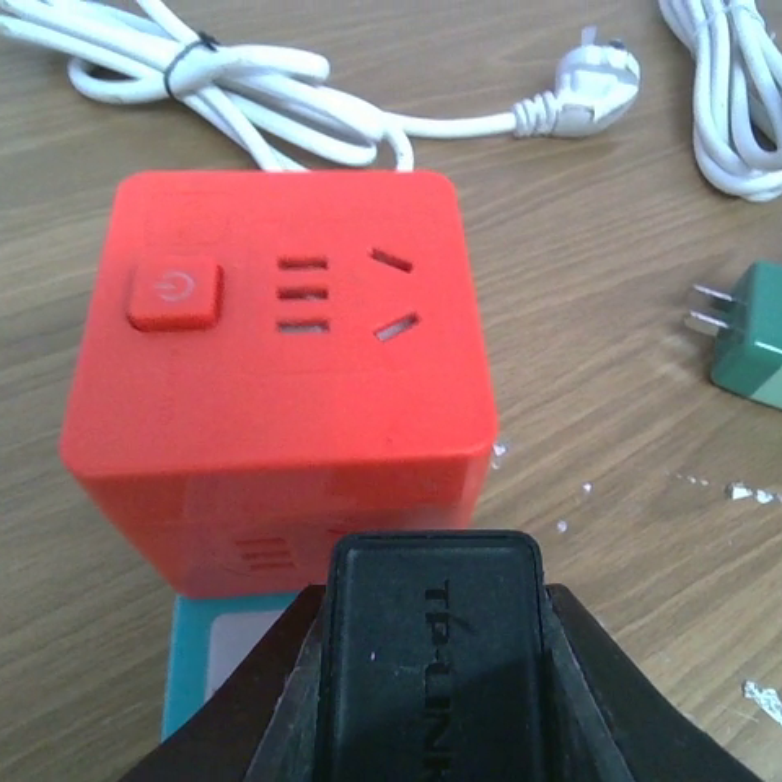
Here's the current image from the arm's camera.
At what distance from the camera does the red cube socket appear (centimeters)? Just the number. 8.9
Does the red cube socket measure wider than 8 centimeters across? No
